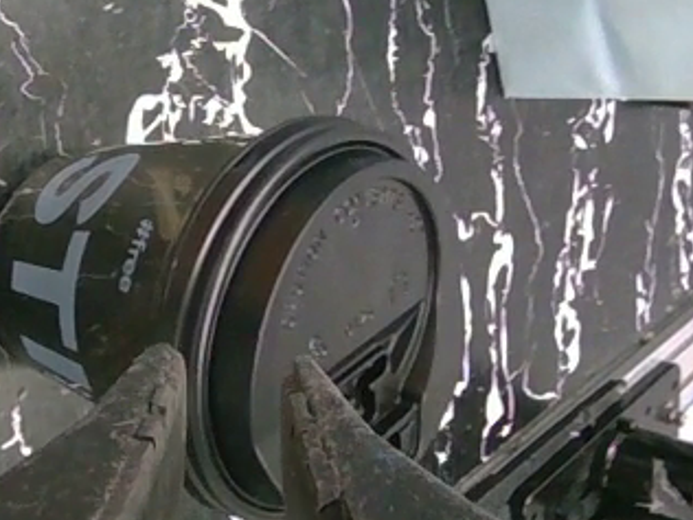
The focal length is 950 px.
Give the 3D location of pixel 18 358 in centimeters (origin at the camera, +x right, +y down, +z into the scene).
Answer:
(-8.6, 2.6, 24.1)

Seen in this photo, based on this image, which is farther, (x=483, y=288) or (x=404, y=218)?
(x=483, y=288)

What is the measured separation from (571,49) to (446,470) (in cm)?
19.7

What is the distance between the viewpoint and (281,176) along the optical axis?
0.185 m

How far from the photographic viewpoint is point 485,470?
0.478 m

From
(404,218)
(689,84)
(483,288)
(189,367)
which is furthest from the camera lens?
(483,288)

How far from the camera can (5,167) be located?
0.248 metres

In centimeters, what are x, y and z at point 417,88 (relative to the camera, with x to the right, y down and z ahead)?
(2.8, -6.9, 38.9)

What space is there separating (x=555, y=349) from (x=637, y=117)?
0.474 ft

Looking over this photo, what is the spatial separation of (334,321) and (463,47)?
24.4cm

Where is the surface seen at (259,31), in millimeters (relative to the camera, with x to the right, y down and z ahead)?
(-29, -76, 315)

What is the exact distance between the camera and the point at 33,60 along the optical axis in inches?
9.85

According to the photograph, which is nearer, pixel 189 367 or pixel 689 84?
pixel 189 367

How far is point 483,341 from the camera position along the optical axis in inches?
18.00

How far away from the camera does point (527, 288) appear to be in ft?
1.586

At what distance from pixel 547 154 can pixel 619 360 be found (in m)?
0.168

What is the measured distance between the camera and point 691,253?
653mm

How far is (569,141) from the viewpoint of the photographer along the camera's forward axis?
1.632 feet

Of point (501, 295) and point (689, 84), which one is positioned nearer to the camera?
point (689, 84)

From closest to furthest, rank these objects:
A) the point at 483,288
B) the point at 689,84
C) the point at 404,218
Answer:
the point at 404,218 < the point at 689,84 < the point at 483,288

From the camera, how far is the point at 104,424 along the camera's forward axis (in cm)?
10.5

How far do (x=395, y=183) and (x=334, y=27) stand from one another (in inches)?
6.17

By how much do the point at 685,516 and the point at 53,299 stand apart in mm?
440
